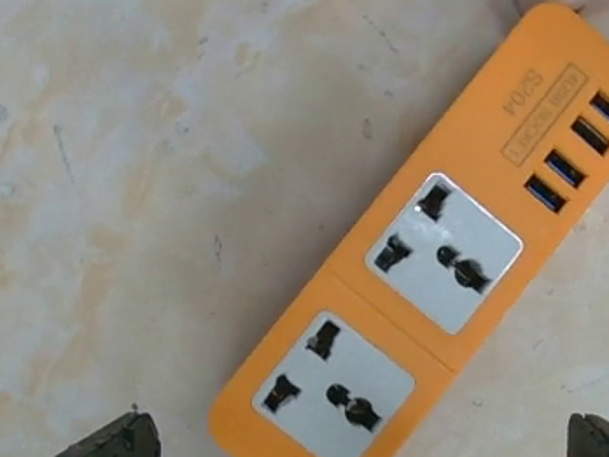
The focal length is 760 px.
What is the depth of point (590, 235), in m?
0.249
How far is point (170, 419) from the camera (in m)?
0.243
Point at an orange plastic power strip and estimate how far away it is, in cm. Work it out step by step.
Location: (429, 267)
Endpoints: (370, 209), (503, 314)
Apparent span = sqrt((503 - 370)^2 + (314 - 209)^2) = 169 px
Actual span ≈ 4.8 cm
Distance = focal length * actual span / apparent span = 760 * 4.8 / 169 = 21.6 cm
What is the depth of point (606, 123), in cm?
21.5
